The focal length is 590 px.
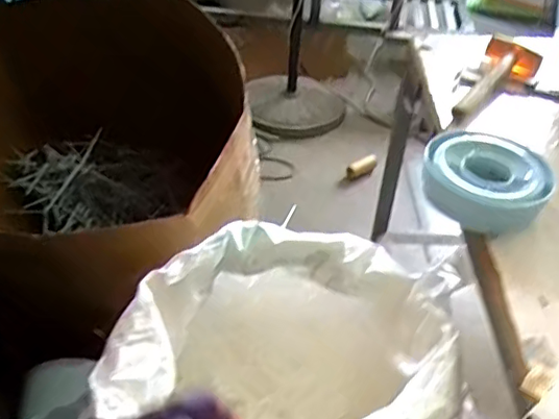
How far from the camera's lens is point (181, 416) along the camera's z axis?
13.06 inches

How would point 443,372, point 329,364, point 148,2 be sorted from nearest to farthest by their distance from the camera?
point 443,372 < point 329,364 < point 148,2

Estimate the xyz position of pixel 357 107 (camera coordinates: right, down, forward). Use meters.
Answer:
(0.275, -0.360, 2.099)

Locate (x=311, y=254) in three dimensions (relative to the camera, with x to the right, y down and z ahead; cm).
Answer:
(4.0, 5.7, 74.9)

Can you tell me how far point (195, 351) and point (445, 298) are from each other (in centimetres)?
49.3

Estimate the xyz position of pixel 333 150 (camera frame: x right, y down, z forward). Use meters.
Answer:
(0.170, -0.187, 1.883)

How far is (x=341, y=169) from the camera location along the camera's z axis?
180.7 cm

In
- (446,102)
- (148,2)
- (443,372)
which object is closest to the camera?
(443,372)

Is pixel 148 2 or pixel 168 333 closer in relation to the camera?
pixel 168 333

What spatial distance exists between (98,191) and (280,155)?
711 millimetres

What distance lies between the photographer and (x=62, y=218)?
3.827 ft

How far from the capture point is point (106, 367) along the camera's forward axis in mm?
626

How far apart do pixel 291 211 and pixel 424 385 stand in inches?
40.35

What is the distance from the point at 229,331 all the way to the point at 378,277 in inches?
7.90

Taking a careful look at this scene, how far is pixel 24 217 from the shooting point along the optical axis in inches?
46.56

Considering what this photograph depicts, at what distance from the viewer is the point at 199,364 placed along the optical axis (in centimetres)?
69.6

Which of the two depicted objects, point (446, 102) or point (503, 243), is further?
point (446, 102)

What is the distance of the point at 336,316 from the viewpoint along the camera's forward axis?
74.0cm

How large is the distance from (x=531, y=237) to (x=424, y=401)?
0.790ft

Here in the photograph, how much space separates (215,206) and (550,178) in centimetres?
45.4

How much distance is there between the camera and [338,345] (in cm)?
73.1

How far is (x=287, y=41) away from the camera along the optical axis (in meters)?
1.867

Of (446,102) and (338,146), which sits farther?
(338,146)
